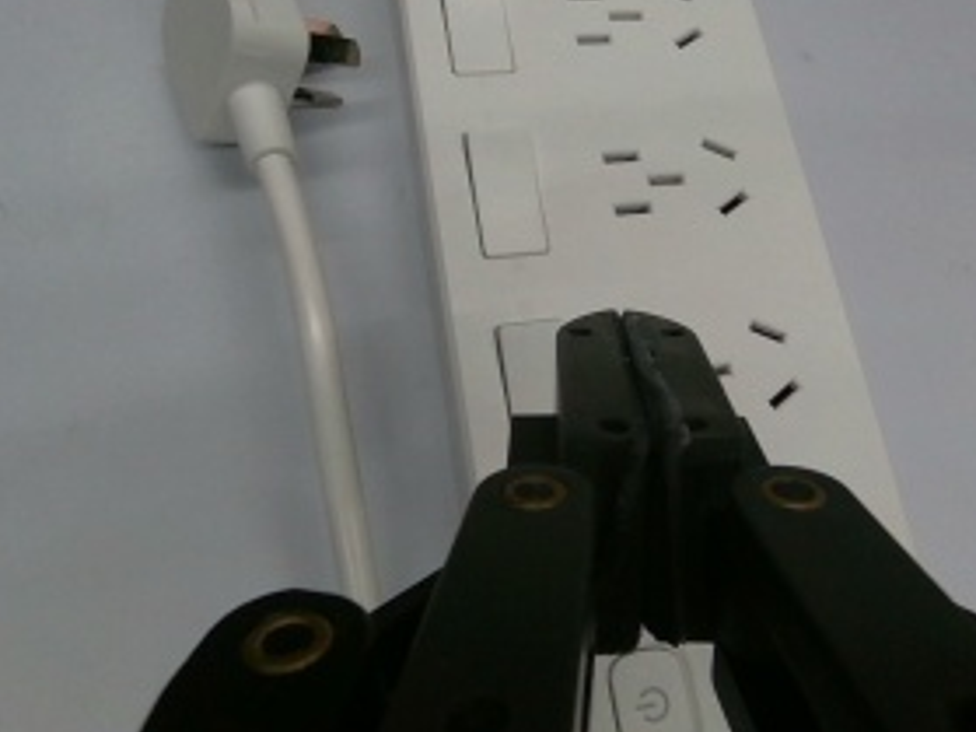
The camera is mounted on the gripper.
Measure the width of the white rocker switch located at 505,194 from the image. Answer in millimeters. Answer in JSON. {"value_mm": 13}
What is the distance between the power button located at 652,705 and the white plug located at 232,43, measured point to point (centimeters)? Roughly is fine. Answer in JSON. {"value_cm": 15}
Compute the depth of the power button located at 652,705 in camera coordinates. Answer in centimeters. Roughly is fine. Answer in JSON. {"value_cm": 13}
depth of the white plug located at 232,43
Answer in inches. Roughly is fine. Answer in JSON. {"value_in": 6}
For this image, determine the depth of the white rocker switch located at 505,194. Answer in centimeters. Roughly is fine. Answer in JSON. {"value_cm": 16}
